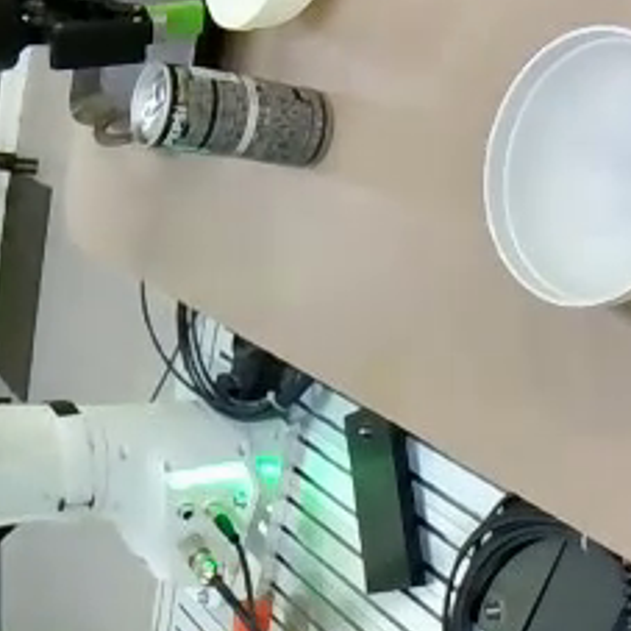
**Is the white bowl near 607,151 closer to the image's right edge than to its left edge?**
Yes

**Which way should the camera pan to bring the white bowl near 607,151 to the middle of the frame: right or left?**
Right

